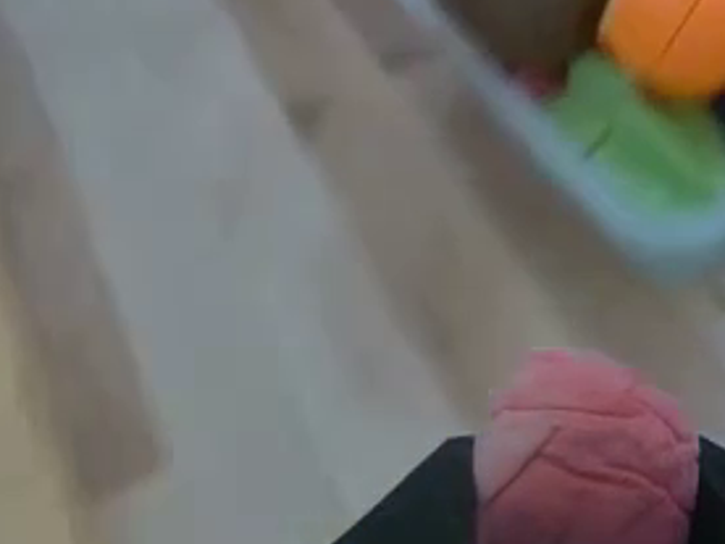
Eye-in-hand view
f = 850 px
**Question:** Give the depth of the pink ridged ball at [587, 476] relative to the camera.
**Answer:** 8.6 centimeters

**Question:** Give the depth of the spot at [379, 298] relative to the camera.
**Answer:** 30.0 centimeters

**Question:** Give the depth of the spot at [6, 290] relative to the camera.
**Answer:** 33.4 centimeters

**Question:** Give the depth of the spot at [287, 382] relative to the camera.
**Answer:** 29.0 centimeters

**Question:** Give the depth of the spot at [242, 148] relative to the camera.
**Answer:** 35.6 centimeters

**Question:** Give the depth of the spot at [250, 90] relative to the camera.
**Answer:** 37.4 centimeters

